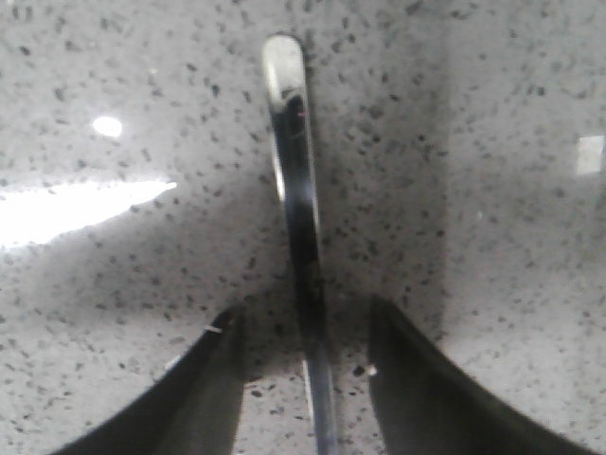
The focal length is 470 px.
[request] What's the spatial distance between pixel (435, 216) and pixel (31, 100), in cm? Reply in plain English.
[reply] Pixel (435, 216) and pixel (31, 100) are 9.6 centimetres apart.
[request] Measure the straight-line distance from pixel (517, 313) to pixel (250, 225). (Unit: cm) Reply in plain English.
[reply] The real-world distance between pixel (517, 313) and pixel (250, 225) is approximately 8.0 centimetres.
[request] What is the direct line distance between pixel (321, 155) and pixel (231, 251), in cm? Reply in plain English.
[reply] The real-world distance between pixel (321, 155) and pixel (231, 251) is approximately 3.2 centimetres.
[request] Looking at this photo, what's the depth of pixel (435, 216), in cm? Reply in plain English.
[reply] Pixel (435, 216) appears at a camera distance of 11.9 centimetres.
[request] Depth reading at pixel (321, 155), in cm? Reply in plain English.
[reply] In camera coordinates, pixel (321, 155) has a depth of 11.0 centimetres.
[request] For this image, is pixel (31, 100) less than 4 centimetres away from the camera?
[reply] No.
